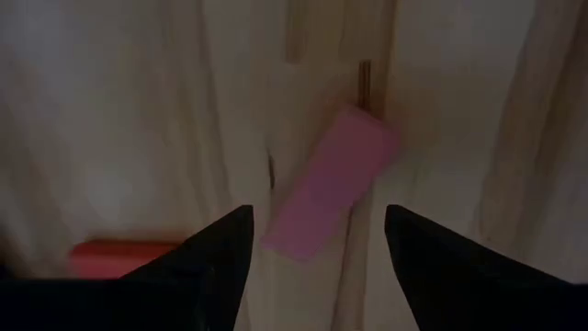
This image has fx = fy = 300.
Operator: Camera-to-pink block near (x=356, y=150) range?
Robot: 112 millimeters
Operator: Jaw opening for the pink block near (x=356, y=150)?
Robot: 24 millimeters
